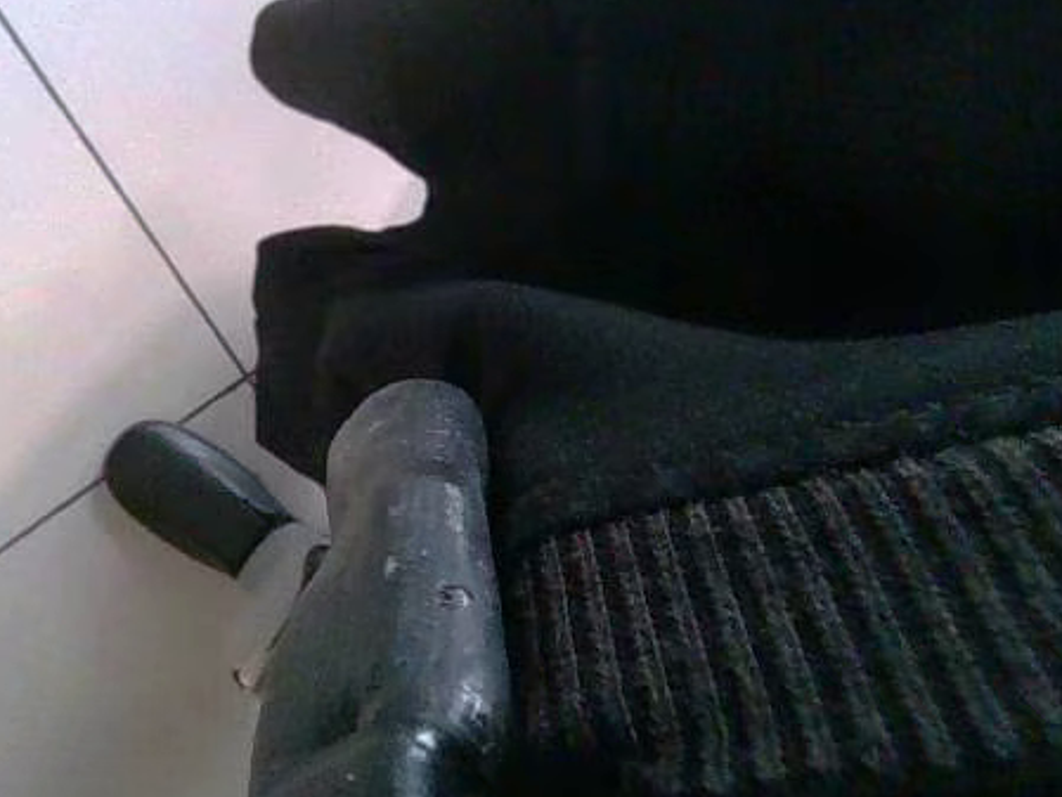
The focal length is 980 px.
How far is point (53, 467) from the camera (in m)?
0.61
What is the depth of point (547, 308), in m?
0.11
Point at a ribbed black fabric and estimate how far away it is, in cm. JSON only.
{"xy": [899, 627], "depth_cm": 5.8}
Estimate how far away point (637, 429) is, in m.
0.08
